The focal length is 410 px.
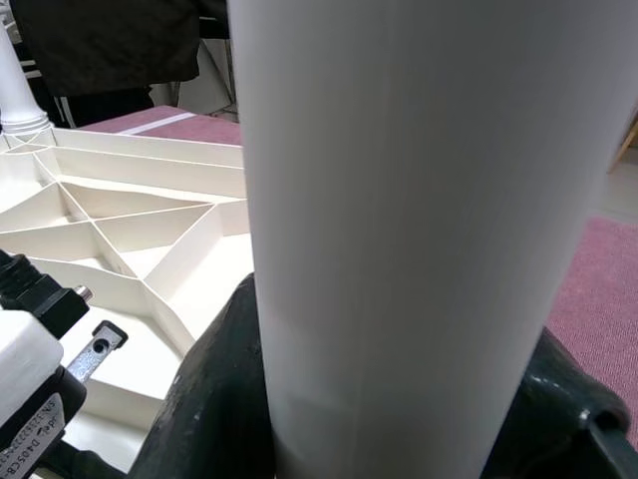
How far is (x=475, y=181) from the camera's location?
4.5 centimetres

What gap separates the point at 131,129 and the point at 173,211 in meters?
0.487

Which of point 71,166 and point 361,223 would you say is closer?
point 361,223

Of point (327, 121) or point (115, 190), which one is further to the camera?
point (115, 190)

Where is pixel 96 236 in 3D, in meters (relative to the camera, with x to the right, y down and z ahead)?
(-0.185, 0.001, 0.327)

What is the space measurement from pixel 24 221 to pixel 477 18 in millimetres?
420

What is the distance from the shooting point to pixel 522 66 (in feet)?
0.132

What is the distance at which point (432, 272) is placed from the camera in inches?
2.00

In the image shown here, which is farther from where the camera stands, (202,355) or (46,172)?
(46,172)

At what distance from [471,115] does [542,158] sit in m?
0.010

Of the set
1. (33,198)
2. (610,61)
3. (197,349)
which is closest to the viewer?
(610,61)

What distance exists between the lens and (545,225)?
0.163ft

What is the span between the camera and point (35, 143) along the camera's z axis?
0.482 meters

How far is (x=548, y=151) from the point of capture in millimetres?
45

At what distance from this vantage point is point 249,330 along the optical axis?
0.064 metres

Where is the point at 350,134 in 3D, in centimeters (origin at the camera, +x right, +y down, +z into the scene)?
(0.3, -1.1, 4.5)

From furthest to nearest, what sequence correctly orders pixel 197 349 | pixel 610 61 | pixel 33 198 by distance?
pixel 33 198 → pixel 197 349 → pixel 610 61

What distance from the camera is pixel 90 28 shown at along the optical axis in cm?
83.5

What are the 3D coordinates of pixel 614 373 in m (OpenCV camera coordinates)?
(0.193, 0.091, 0.263)

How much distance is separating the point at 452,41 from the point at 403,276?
0.090ft

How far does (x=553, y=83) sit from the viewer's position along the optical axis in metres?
0.041

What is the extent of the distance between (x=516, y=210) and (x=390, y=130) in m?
0.018
